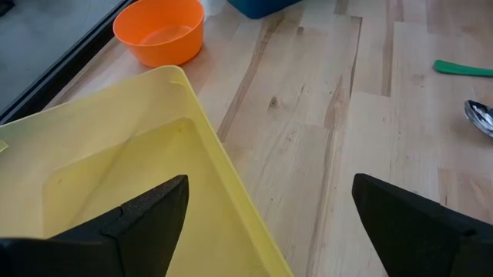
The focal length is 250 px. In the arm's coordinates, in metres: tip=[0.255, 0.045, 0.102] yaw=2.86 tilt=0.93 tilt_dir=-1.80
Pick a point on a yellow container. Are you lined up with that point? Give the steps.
Yellow container: at (95, 150)
Going straight down, the gripper lands at: (271, 241)
Error right in the picture ≈ -0.184 m
Error up in the picture ≈ 0.095 m
Picture right, in the arm's axes = (cos(yaw), sin(yaw)) = (cos(2.86), sin(2.86)) = (-0.961, 0.278)
Picture up, in the arm's axes = (-sin(yaw), cos(yaw)) = (-0.278, -0.961)
Move = error right × picture right + error up × picture up = -0.184 × (-0.961, 0.278) + 0.095 × (-0.278, -0.961) = (0.150, -0.142) m
Goal = tip + move = (0.255, 0.045) + (0.150, -0.142) = (0.405, -0.097) m
Distance to move = √(0.150² + (-0.142)²) = 0.207 m
Lined up (within 0.02 m)? 0.207 ≥ 0.02, so no
